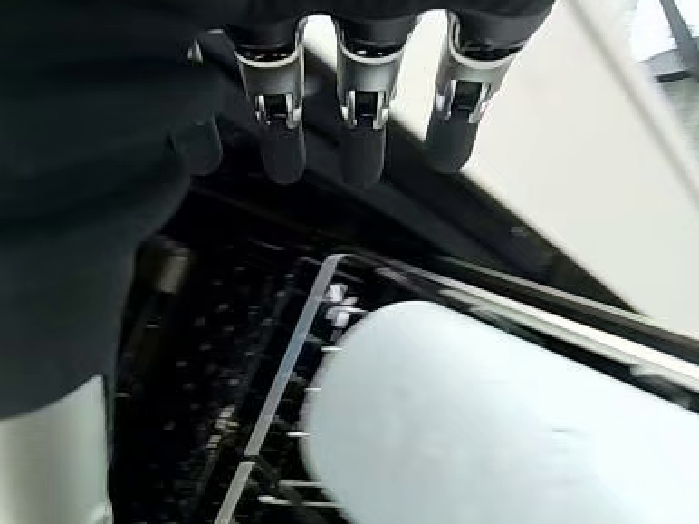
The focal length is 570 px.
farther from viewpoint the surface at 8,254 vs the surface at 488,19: the surface at 488,19
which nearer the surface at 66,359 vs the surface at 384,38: the surface at 66,359
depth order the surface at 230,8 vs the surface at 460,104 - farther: the surface at 460,104
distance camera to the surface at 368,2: 76mm
